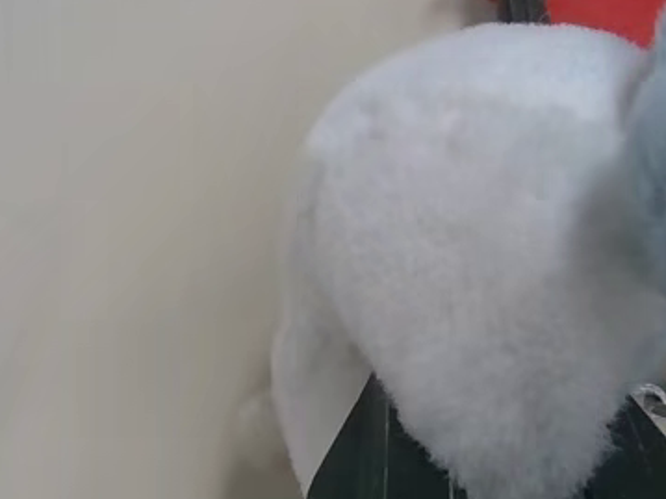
| depth to the grey plush toy at (520,292) (millimeters) | 62 |
| pixel (650,460) depth from viewpoint (millimeters) | 61 |
| estimated depth of pixel (438,496) (millimeters) | 58 |
| depth reading for pixel (531,472) (millimeters) | 59 |
| depth reading for pixel (639,494) (millimeters) | 58 |
| distance from camera to pixel (344,427) (millimeters) | 69 |
| distance camera to pixel (371,422) (millimeters) | 67 |
| pixel (501,362) z distance from camera (millimeters) | 61 |
